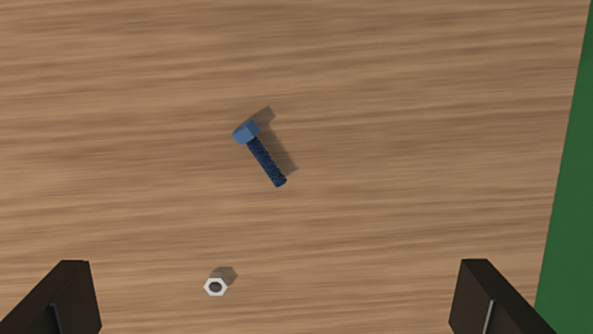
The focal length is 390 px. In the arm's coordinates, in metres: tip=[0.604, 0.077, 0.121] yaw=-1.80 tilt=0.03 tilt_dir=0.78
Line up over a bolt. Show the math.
Bolt: at (258, 150)
Where the gripper would land: (285, 130)
Error right in the picture ≈ -0.018 m
Error up in the picture ≈ -0.011 m
Picture right, in the arm's axes = (cos(yaw), sin(yaw)) = (cos(-1.80), sin(-1.80)) = (-0.227, -0.974)
Picture up, in the arm's axes = (-sin(yaw), cos(yaw)) = (0.974, -0.227)
Move = error right · picture right + error up · picture up = -0.018 · (-0.227, -0.974) + (-0.011) · (0.974, -0.227) = (-0.007, 0.020) m
New position = tip + move = (0.604, 0.077) + (-0.007, 0.020) = (0.597, 0.097) m
Distance to move = √((-0.007)² + 0.020²) = 0.021 m
Already lined up (within 0.02 m)? 0.021 ≥ 0.02, so no
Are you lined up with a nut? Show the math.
Nut: at (213, 288)
Where the gripper would land: (285, 130)
Error right in the picture ≈ -0.056 m
Error up in the picture ≈ -0.128 m
Picture right, in the arm's axes = (cos(yaw), sin(yaw)) = (cos(-1.80), sin(-1.80)) = (-0.227, -0.974)
Picture up, in the arm's axes = (-sin(yaw), cos(yaw)) = (0.974, -0.227)
Move = error right · picture right + error up · picture up = -0.056 · (-0.227, -0.974) + (-0.128) · (0.974, -0.227) = (-0.112, 0.084) m
New position = tip + move = (0.604, 0.077) + (-0.112, 0.084) = (0.492, 0.161) m
Distance to move = √((-0.112)² + 0.084²) = 0.140 m
Lined up (within 0.02 m)? 0.140 ≥ 0.02, so no
